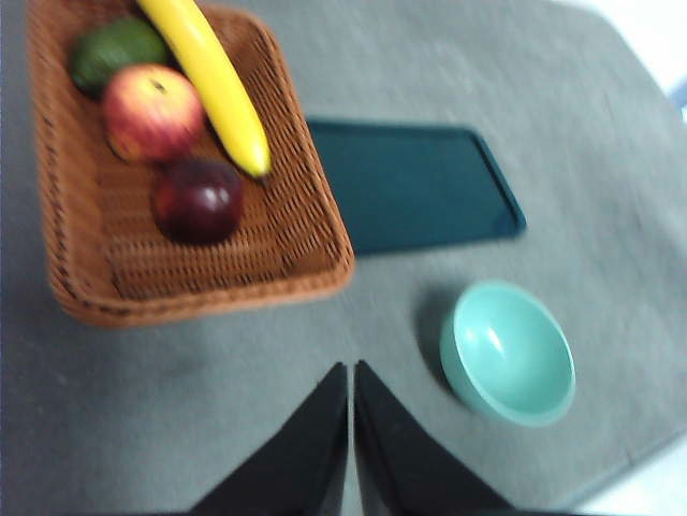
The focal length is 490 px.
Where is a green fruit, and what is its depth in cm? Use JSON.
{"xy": [116, 48], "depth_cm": 37.2}
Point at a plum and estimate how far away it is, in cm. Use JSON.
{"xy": [199, 200], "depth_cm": 33.6}
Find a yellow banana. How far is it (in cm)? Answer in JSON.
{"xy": [213, 82], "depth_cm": 40.1}
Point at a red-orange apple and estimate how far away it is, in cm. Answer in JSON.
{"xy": [151, 111], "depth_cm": 34.4}
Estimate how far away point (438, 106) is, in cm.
62.3
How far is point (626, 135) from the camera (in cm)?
80.2
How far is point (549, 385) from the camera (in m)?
0.421
